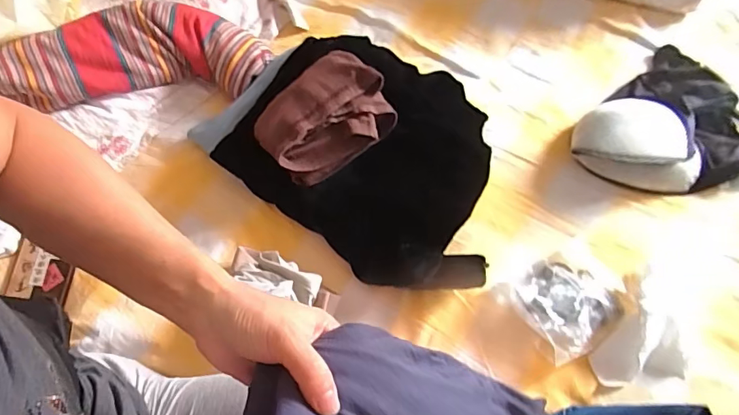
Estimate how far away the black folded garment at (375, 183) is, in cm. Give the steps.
Edge pixels: (276, 72), (464, 224)
Real span ≈ 30.1 cm
Apparent span = √((464 - 276)² + (224 - 72)²) = 242 px
Focal length ≈ 470 px
Depth = focal length · real span / apparent span = 470 · 30.1 / 242 = 58.5 cm
